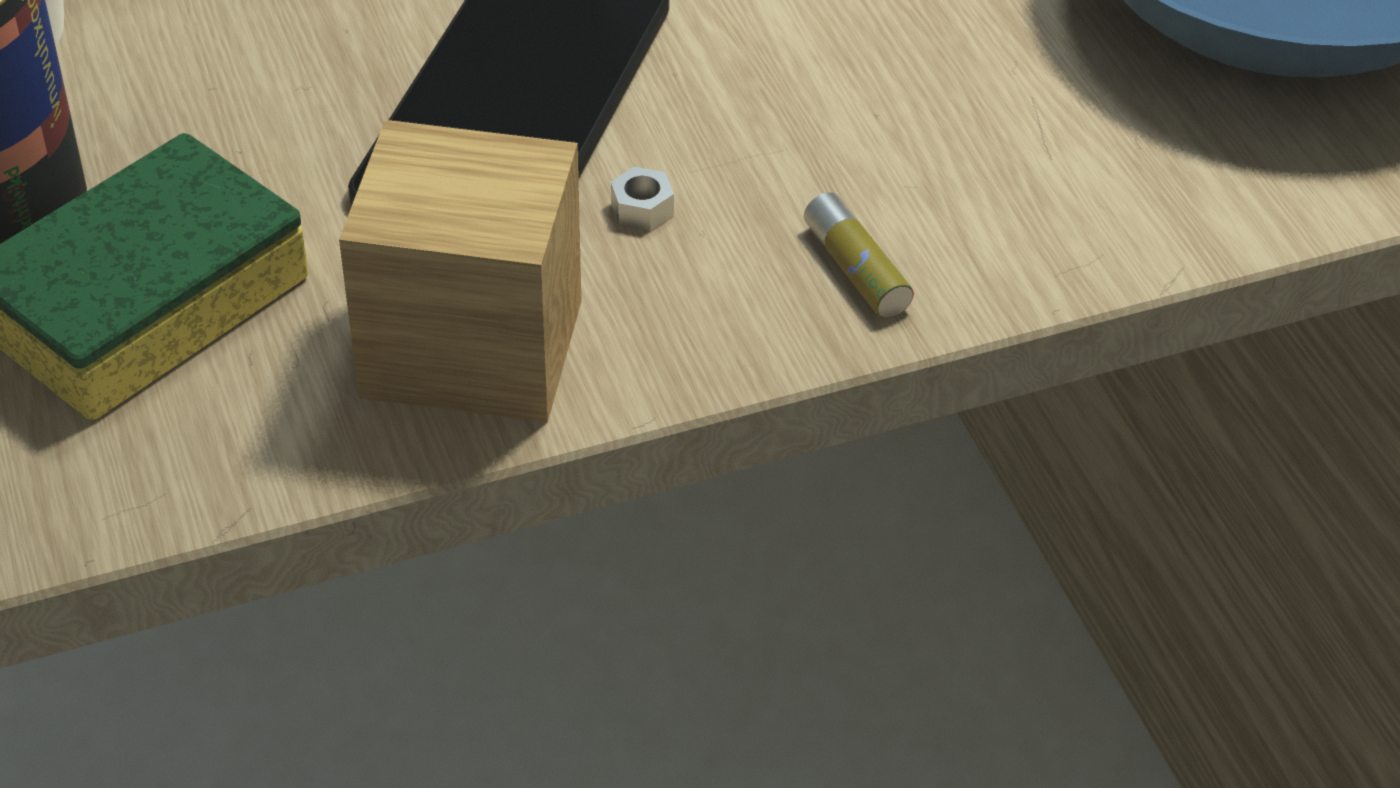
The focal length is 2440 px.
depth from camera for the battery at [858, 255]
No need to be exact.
80 centimeters
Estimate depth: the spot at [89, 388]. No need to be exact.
75 centimeters
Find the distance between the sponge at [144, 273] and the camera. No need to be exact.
77 centimeters
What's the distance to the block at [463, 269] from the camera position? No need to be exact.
72 centimeters
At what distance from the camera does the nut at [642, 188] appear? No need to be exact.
84 centimeters
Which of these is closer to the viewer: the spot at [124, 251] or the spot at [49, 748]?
the spot at [124, 251]
